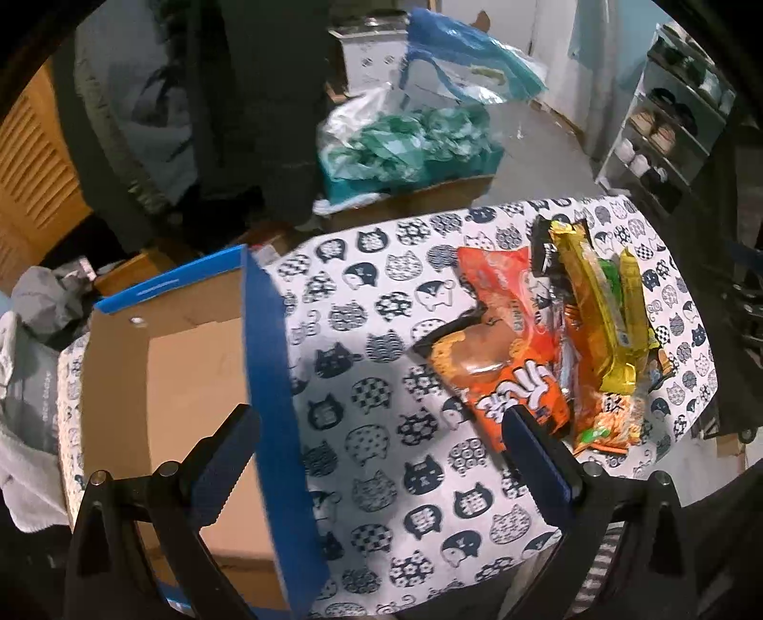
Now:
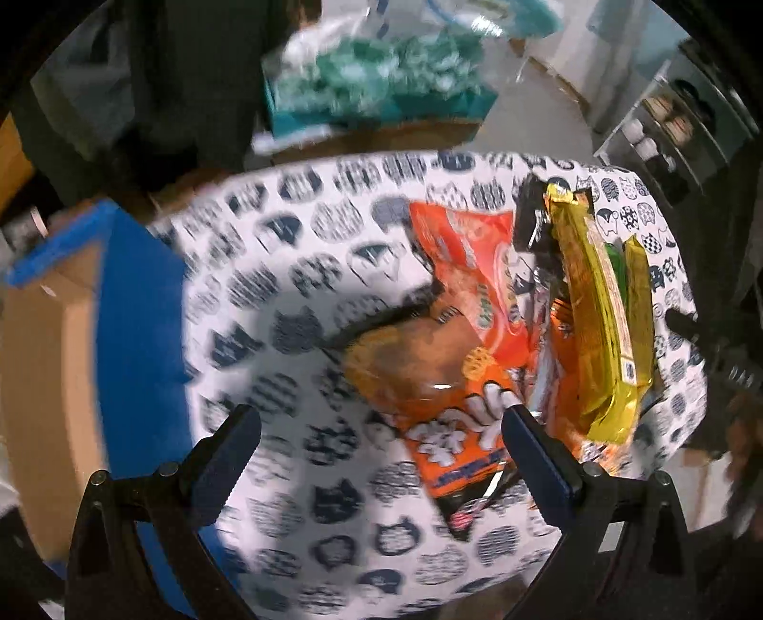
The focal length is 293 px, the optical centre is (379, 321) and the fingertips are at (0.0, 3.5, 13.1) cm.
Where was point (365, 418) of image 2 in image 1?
[440, 406]
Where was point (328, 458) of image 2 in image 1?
[415, 439]
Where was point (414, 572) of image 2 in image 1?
[489, 532]
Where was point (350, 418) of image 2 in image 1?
[430, 407]
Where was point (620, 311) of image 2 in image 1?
[612, 301]
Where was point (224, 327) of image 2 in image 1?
[328, 346]
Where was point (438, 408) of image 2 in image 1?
[496, 382]
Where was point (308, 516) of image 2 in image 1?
[401, 489]
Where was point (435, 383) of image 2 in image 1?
[491, 365]
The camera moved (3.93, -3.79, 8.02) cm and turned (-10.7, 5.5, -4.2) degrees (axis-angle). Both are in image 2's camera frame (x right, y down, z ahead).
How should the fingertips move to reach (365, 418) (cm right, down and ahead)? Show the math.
Match in image 1: (440, 406)
Lens distortion: small
Without the rotation = (440, 406) rotated by (10.7, -5.5, 4.2) degrees = (405, 351)
Disparity in y = 351 - 418 = -67 px
Pixels from centre = 351 - 321 = 30 px
Depth = (focal length * move down - pixels from centre * move ahead) / disparity = (293 * (-3.79) - 30 * 8.02) / (-67) = (-1110.47 - 240.6) / (-67) = -1351.07 / (-67) = 20.2 cm
Right of the camera: about -1.0 cm
Down from the camera: about 6.9 cm
From the fingertips = (right, down, depth) - fingertips = (-1.0, 6.9, 20.2) - (0.0, 3.5, 13.1) = (-1.0, 3.4, 7.1) cm
Would the fingertips close on that exact spot? no
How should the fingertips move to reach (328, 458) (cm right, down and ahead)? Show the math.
Match in image 1: (415, 439)
Lens distortion: small
Without the rotation = (415, 439) rotated by (10.7, -5.5, 4.2) degrees = (379, 380)
Disparity in y = 380 - 458 = -78 px
Pixels from centre = 380 - 321 = 59 px
Depth = (focal length * move down - pixels from centre * move ahead) / disparity = (293 * (-3.79) - 59 * 8.02) / (-78) = (-1110.47 - 473.18) / (-78) = -1583.65 / (-78) = 20.3 cm
Right of the camera: about -3.9 cm
Down from the camera: about 10.4 cm
From the fingertips = (right, down, depth) - fingertips = (-3.9, 10.4, 20.3) - (0.0, 3.5, 13.1) = (-3.9, 6.9, 7.2) cm
Would the fingertips close on that exact spot? no
